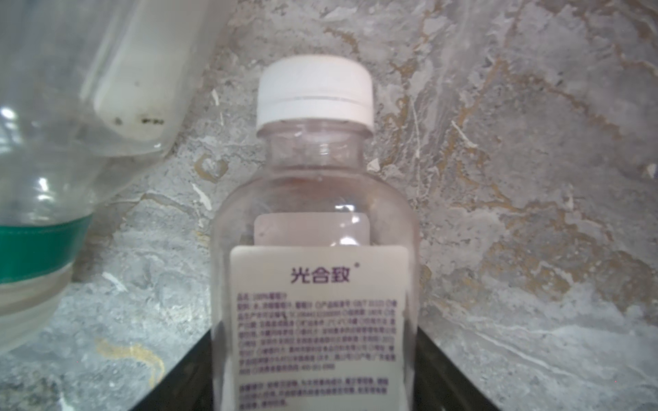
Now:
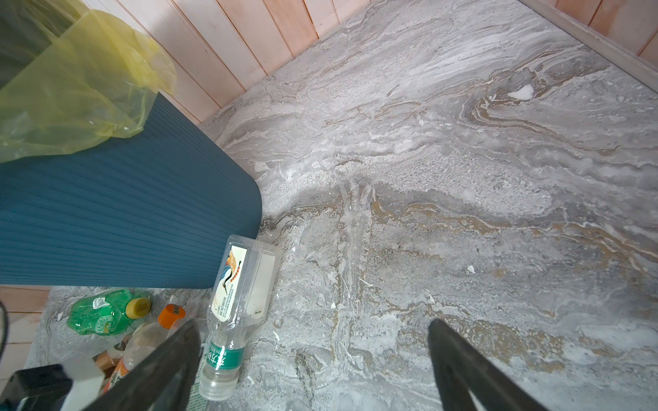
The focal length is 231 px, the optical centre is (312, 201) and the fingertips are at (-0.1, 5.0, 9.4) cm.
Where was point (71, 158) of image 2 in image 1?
out of view
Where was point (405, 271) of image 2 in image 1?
[550, 137]
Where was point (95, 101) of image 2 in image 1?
out of view
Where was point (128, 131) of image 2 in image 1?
out of view
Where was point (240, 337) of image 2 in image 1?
[77, 187]
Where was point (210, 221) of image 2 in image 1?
out of view
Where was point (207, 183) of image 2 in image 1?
out of view
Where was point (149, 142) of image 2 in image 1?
out of view
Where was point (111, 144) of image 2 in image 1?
out of view
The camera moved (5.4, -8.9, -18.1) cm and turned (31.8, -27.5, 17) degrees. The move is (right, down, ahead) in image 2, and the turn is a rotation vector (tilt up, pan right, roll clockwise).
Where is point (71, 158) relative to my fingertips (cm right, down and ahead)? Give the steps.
Same point in image 1: out of view, so can't triangulate
Depth by eye ≈ 15.5 cm
Right of the camera ≈ -16.3 cm
Down from the camera ≈ -2.7 cm
From the fingertips = (right, down, depth) − fingertips = (-16.3, -2.7, 15.5) − (-0.1, 5.0, 9.4) = (-16.2, -7.7, 6.1) cm
Is that point where the fingertips would close? no
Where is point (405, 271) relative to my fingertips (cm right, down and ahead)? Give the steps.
Same point in image 1: (550, 137)
Lens distortion: small
With the camera's turn undone = (550, 137) rotated by (-31.8, 27.5, -17) degrees = (890, 116)
Disparity in x = 890 − 405 = 485 px
Pixels from centre = 890 − 312 = 578 px
Depth = (focal length × move right − pixels from centre × move ahead) ÷ disparity = (231 × 5.4 − 578 × (-18.1)) ÷ 485 = (1247.4 − (-10461.8)) ÷ 485 = 11709.2 ÷ 485 = 24.1 cm
Right of the camera ≈ 9.8 cm
Down from the camera ≈ 6.8 cm
From the fingertips = (right, down, depth) − fingertips = (9.8, 6.8, 24.1) − (-0.1, 5.0, 9.4) = (9.9, 1.8, 14.7) cm
Is that point where the fingertips would close? no
